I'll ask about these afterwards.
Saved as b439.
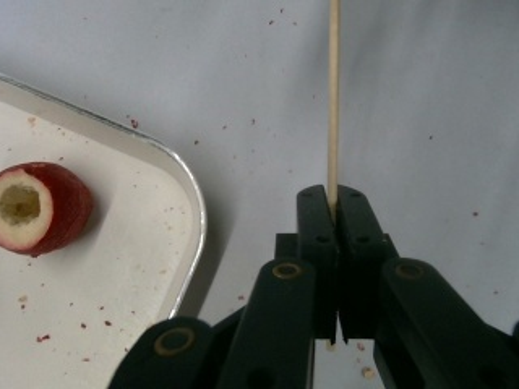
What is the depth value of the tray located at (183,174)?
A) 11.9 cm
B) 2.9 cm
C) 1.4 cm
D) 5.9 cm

A

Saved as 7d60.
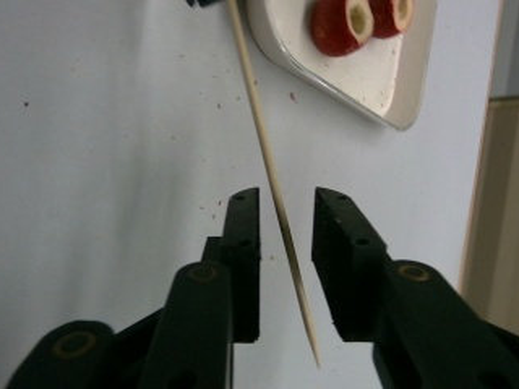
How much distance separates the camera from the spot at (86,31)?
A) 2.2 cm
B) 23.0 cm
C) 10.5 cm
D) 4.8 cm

C

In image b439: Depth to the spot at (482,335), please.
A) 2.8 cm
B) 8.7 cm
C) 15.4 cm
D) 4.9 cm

D

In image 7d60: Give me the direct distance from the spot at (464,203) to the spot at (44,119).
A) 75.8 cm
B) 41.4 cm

B

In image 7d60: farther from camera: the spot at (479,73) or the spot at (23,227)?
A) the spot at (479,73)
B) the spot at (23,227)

A

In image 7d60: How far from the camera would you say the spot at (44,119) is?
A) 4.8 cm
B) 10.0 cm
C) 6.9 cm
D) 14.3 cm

B

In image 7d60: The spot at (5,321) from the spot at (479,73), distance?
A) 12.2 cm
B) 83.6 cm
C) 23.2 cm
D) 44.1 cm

D

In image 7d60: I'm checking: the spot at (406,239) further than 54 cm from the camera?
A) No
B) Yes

A

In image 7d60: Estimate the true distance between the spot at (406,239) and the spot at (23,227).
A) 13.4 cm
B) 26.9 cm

B

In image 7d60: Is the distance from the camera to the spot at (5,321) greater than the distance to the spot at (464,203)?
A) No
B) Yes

A

